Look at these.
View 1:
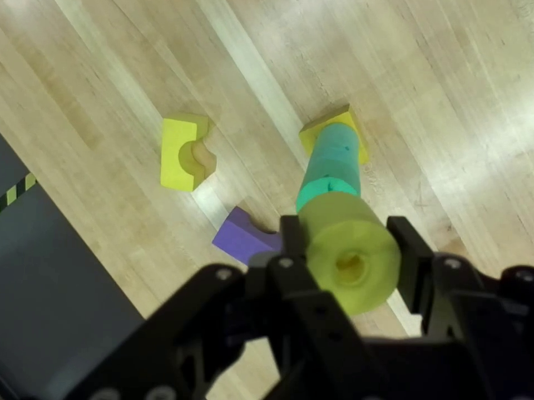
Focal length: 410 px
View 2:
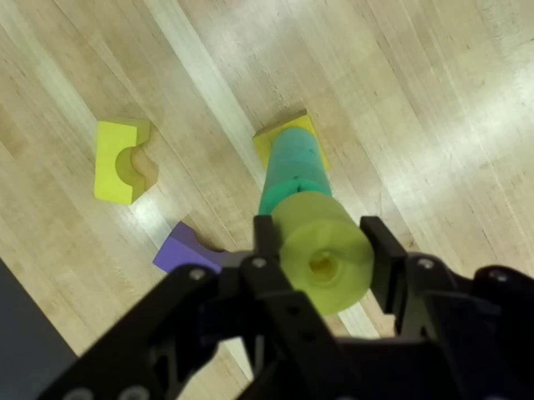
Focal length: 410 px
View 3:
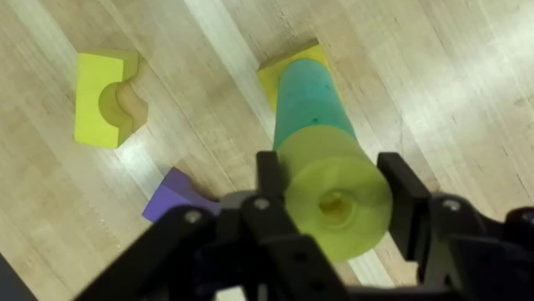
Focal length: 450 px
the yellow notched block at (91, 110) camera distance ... 358 mm
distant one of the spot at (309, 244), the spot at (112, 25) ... the spot at (112, 25)
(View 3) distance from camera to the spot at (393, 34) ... 358 mm
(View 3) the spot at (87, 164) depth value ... 418 mm
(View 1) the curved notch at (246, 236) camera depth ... 442 mm
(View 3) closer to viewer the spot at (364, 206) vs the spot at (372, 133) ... the spot at (364, 206)
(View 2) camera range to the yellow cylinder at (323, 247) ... 147 mm
